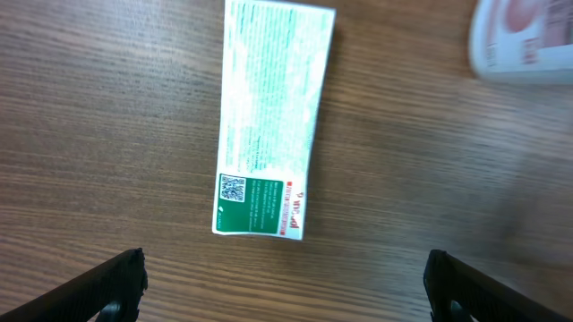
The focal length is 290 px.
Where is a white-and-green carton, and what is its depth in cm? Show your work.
Position in the image: (277, 31)
Edges: (221, 115), (315, 122)
Size in the image = sqrt((315 - 221)^2 + (122 - 115)^2) = 94 px
Physical size ≈ 4.6 cm
Distance from the camera = focal length * physical size / size in the image = 290 * 4.6 / 94 = 14.2 cm
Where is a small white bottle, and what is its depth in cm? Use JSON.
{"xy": [522, 28], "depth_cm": 11.5}
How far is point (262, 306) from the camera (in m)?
0.21
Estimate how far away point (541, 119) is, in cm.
17.7
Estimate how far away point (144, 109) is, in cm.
17.1
